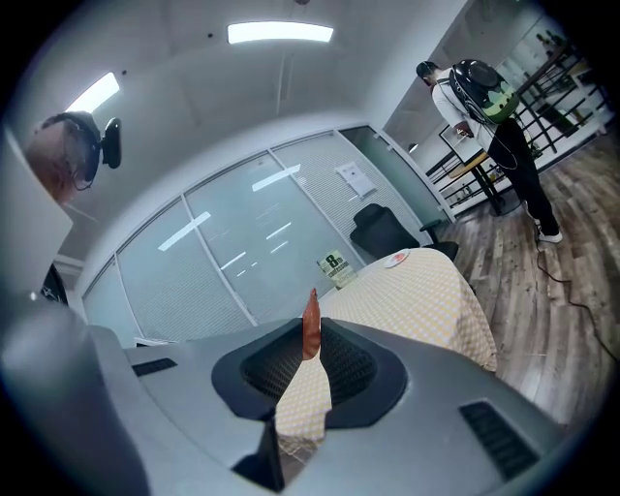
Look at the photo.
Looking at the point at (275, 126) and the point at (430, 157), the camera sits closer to the point at (275, 126).
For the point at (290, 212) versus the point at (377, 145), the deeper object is the point at (377, 145).
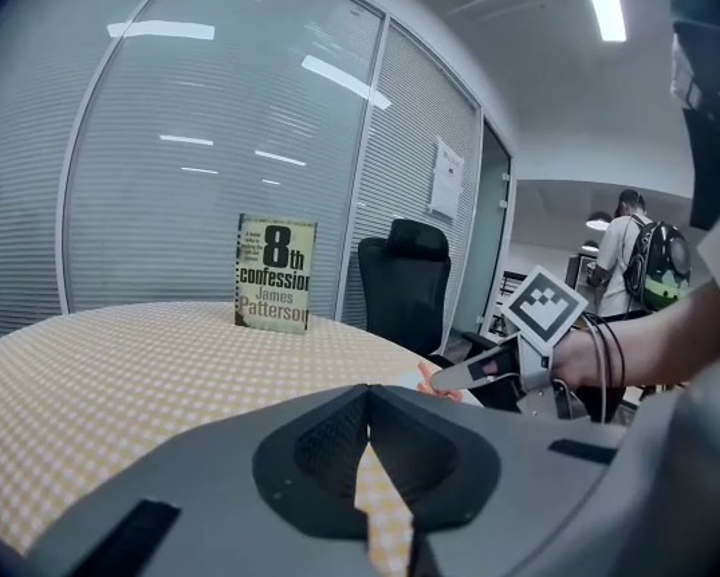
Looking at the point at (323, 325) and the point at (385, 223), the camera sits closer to the point at (323, 325).
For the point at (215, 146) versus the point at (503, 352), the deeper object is the point at (215, 146).
